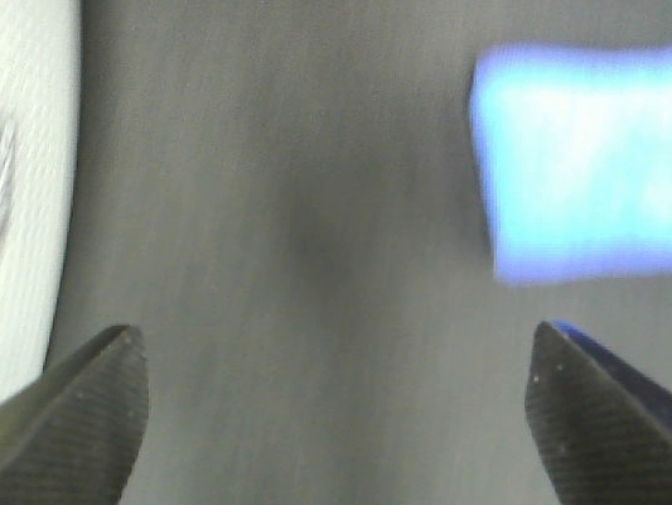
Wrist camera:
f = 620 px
**Say the depth of the point at (x=609, y=178). Give it in millimeters. Leave out the unit.**
401

**How far away from the viewer does the point at (x=106, y=0) sit in millimeters? Leave out the unit.**
382

**How far away does the point at (x=636, y=19) sit from the point where this was shot in millimeters? Leave out the unit.**
399

**From this vantage point, how far off is the point at (x=329, y=340) in millimeters? Leave out the unit.**
395

